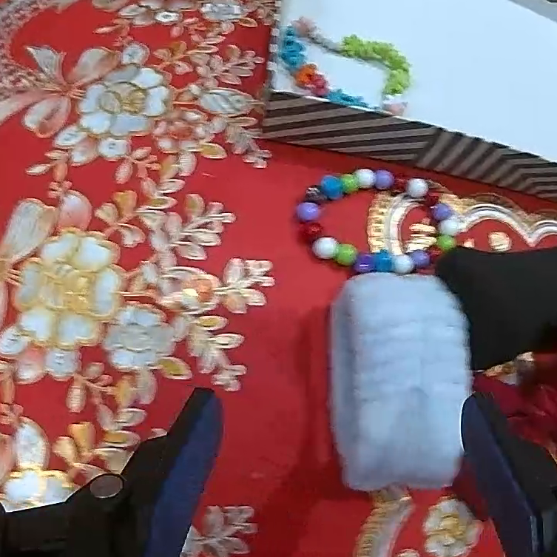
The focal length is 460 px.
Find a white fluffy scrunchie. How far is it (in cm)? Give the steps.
Location: (402, 375)
Endpoints: (400, 276), (400, 484)
Apparent span = 484 - 276 = 208 px
Physical span: about 7.6 cm
Distance from the camera = focal length * physical span / apparent span = 460 * 7.6 / 208 = 16.8 cm
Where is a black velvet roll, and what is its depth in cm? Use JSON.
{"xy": [521, 302], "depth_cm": 17.9}
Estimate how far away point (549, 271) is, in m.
0.199
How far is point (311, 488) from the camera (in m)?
0.174
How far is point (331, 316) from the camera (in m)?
0.191
